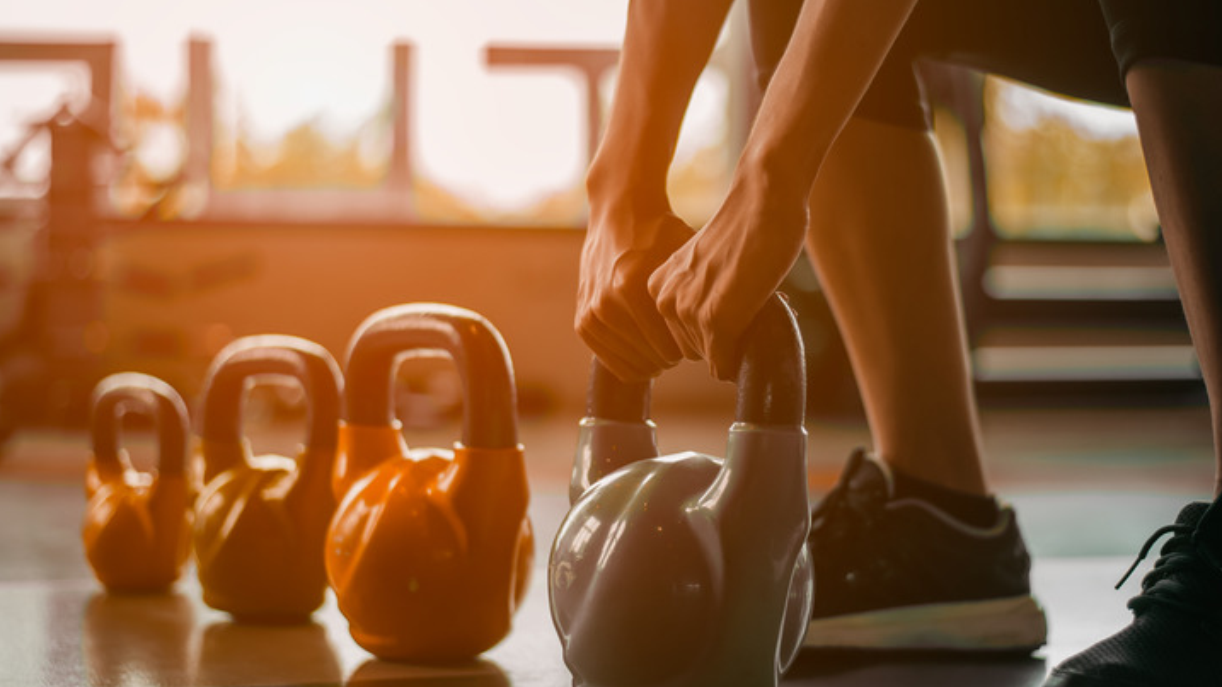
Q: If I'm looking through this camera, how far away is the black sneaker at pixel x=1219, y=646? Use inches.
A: 54.9 in.
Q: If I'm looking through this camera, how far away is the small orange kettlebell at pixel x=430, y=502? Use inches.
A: 64.0 in.
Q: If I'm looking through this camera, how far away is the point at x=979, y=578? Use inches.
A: 67.6 in.
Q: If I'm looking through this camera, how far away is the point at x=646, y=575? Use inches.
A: 54.5 in.
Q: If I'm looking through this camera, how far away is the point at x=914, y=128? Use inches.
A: 70.3 in.
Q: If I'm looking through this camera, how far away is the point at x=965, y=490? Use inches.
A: 69.0 in.
